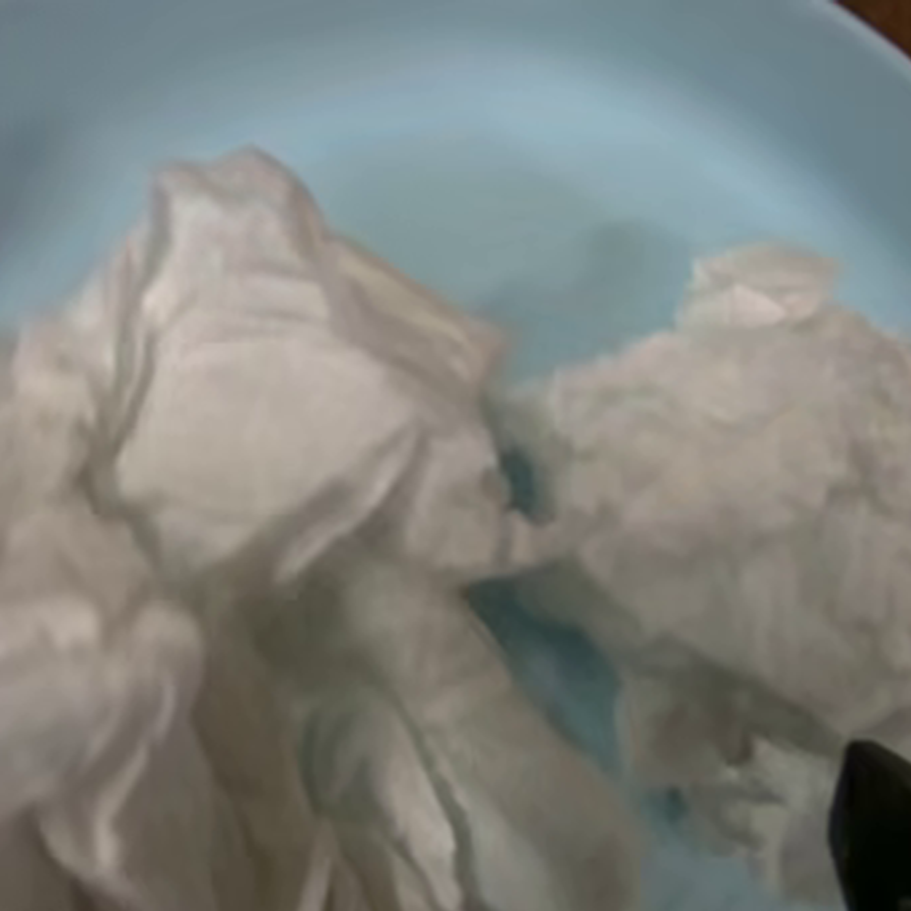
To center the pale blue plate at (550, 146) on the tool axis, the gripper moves 0.01 meters to the right and 0.06 meters up.
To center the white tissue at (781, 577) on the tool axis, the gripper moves 0.04 meters to the right and 0.02 meters up.
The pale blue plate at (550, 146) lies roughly 0.08 meters from the fingertips.
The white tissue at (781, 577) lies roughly 0.04 meters from the fingertips.
